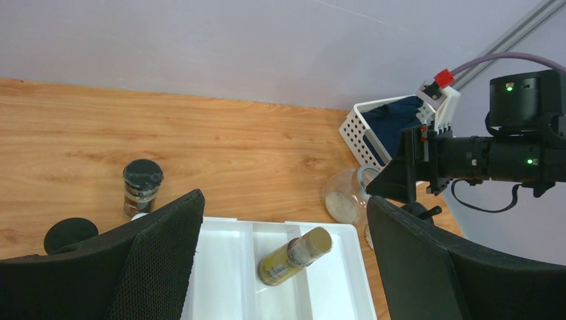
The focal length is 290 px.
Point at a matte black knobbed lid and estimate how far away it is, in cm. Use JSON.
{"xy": [142, 175], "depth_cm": 32.0}
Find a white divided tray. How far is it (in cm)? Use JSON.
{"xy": [325, 295], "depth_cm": 45.0}
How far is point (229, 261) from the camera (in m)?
0.41
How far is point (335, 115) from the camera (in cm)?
70.6
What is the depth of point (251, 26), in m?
0.45
